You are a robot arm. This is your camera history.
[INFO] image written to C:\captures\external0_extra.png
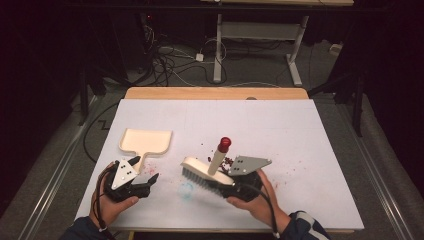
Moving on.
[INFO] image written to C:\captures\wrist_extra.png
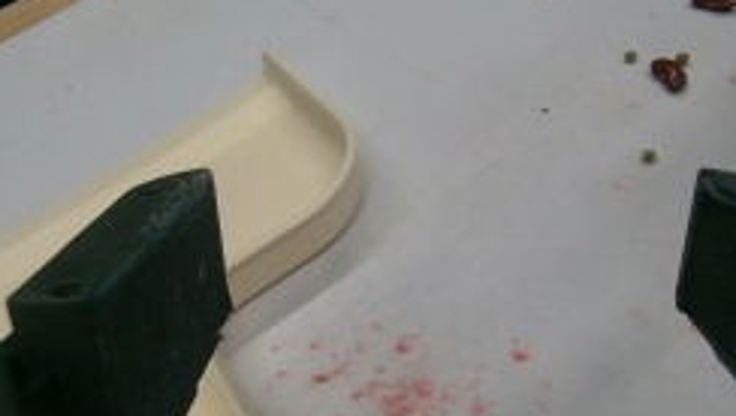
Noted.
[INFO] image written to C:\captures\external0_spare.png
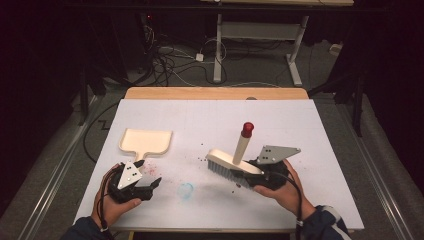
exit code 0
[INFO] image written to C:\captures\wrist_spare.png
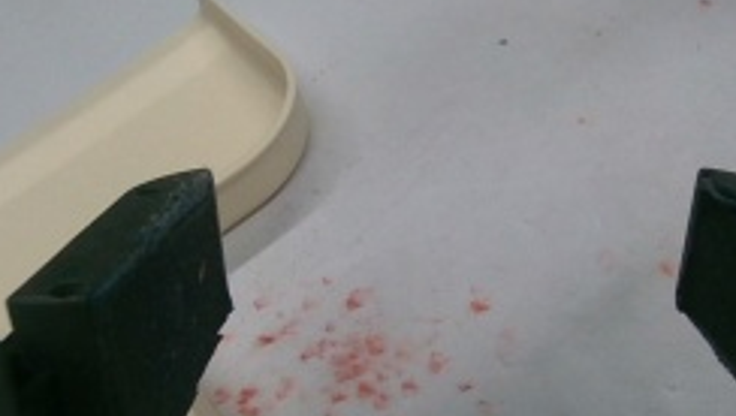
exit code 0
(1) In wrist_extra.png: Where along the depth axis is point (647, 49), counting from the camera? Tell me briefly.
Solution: 0.235 metres.
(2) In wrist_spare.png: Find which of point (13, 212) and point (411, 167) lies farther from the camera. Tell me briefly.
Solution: Point (13, 212).
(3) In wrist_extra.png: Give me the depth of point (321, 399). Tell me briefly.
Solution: Roughly 0.176 metres from the viewpoint.
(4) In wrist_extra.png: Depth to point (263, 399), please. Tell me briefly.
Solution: Around 0.181 metres.
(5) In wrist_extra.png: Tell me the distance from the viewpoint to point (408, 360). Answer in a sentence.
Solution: It's roughly 0.177 metres from the lens.
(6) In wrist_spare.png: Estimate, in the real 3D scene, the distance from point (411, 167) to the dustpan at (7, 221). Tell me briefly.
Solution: About 0.135 metres, straight-line.
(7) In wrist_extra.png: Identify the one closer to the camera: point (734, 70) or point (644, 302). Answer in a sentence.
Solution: Point (644, 302) is closer.
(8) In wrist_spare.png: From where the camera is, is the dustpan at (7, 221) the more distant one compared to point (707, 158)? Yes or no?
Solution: yes
